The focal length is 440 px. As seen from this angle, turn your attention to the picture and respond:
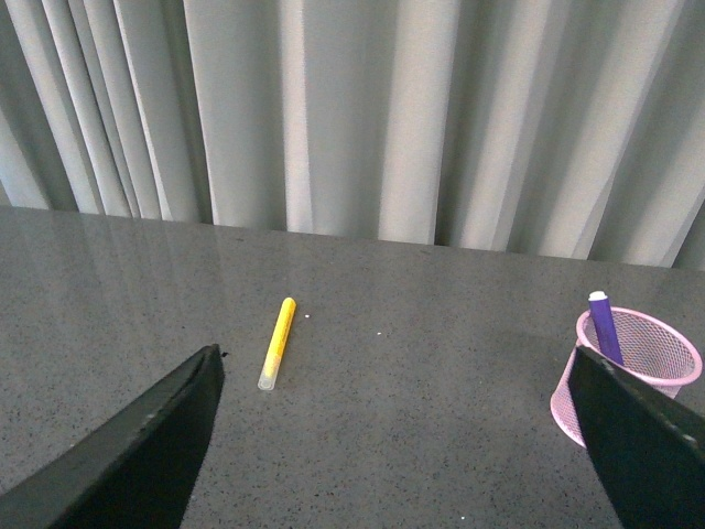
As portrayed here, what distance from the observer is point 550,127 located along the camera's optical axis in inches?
24.08

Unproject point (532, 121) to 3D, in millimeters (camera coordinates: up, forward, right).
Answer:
(197, 579, 239)

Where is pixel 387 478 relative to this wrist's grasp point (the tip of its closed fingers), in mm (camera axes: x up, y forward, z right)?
(-142, 243, 19)

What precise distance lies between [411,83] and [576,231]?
1.086 feet

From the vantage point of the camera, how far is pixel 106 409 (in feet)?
1.276

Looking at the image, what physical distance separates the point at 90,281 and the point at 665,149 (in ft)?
2.572

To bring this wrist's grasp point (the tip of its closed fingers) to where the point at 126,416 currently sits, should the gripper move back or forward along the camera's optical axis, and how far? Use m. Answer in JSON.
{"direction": "back", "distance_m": 0.028}

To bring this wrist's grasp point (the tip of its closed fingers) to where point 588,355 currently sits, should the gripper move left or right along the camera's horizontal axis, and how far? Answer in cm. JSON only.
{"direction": "right", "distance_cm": 4.2}

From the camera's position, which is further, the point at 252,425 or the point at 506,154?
the point at 506,154

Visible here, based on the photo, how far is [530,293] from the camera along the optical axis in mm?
584

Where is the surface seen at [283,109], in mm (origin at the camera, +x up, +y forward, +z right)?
(221, 602, -94)

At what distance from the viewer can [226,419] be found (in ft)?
1.265

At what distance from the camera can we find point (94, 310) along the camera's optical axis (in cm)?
51.0

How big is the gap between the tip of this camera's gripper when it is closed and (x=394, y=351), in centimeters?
37.9

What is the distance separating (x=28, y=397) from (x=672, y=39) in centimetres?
80.1

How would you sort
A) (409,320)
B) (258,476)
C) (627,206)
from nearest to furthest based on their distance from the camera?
1. (258,476)
2. (409,320)
3. (627,206)

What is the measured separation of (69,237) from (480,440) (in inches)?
24.98

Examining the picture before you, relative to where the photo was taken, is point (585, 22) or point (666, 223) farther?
point (666, 223)

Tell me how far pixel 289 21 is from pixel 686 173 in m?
0.554

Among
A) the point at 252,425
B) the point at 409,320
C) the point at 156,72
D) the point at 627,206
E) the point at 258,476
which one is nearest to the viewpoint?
the point at 258,476

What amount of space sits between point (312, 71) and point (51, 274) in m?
0.428

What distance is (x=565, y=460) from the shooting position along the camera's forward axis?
367 millimetres

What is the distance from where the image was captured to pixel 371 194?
2.241 feet

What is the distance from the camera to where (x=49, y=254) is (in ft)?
2.015

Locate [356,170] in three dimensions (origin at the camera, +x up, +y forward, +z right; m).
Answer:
(0.148, 0.649, 0.006)

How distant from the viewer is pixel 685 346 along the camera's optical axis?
1.124ft

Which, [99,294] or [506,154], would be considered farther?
[506,154]
